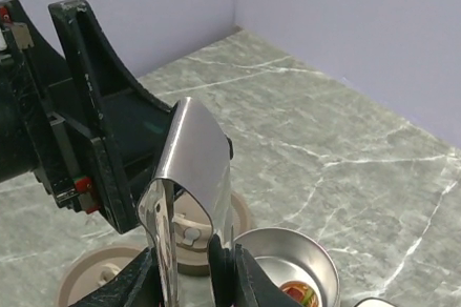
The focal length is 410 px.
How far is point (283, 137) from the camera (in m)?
0.561
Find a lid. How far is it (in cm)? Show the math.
Position in the image: (99, 266)
Endpoints: (59, 291), (132, 246)
Size in pixels = √((132 - 59)² + (291 - 246)²) = 86 px
True size ≈ 8.3 cm
Depth = focal length · true size / size in pixels = 410 · 8.3 / 86 = 39.6 cm
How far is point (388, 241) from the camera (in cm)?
45.3
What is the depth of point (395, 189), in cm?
50.0
